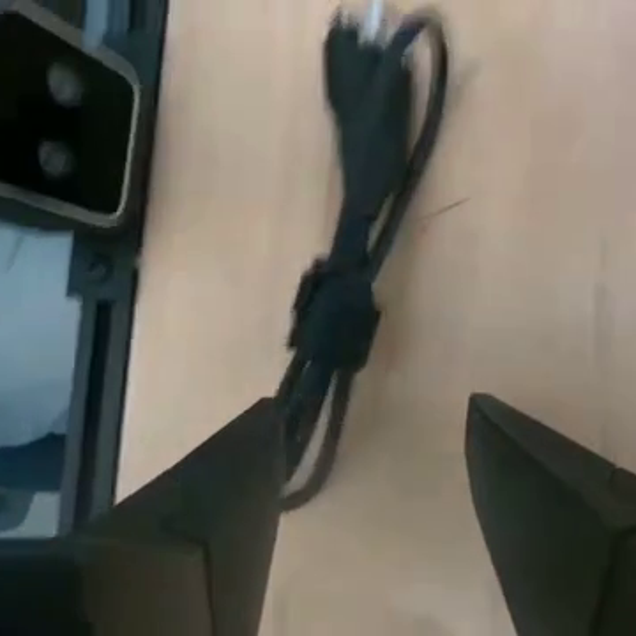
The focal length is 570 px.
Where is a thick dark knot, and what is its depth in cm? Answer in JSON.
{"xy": [334, 302], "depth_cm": 12.3}
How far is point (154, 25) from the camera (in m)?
0.172
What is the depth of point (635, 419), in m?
0.113
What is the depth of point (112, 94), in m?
0.151
